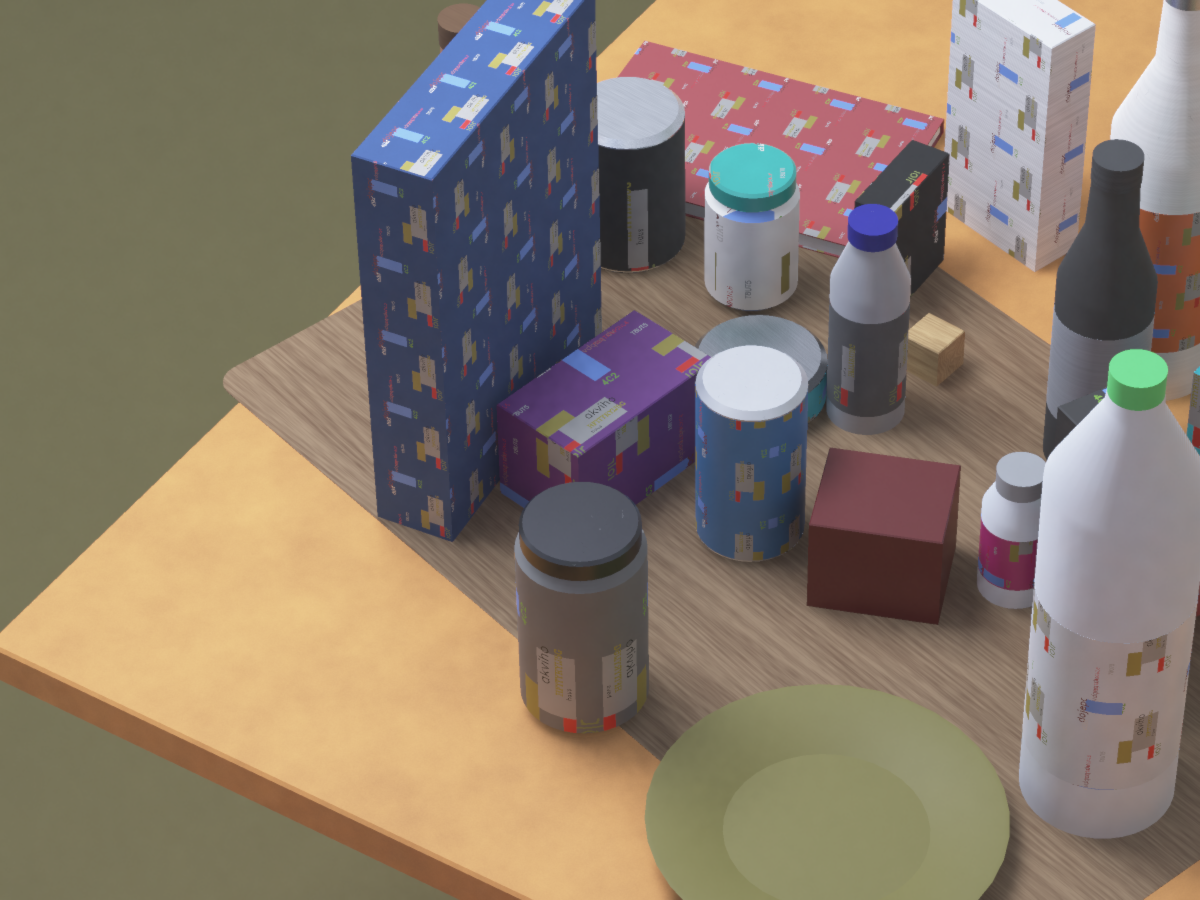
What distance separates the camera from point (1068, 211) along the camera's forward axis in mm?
2556

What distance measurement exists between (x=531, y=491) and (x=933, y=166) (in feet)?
1.13

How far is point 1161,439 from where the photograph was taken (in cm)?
203.9

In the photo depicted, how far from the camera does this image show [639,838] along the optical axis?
2211 millimetres

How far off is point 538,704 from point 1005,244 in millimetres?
519

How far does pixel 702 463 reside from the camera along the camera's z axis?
2.34 meters

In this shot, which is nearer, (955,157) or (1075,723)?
(1075,723)

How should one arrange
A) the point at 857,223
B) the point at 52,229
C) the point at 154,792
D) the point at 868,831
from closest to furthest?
the point at 868,831 < the point at 857,223 < the point at 154,792 < the point at 52,229

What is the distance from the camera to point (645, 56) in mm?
2726

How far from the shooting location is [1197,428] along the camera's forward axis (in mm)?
2379

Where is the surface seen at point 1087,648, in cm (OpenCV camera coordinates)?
(26.0, 10.6, 210.9)

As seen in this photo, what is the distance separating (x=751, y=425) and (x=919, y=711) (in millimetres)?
192

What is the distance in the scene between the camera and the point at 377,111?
146.61 inches

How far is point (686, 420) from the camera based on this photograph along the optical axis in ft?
7.90

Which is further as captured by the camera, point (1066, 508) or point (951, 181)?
point (951, 181)

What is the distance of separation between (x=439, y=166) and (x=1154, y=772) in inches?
20.49

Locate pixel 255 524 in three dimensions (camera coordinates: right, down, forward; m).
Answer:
(-0.210, 0.045, 2.405)
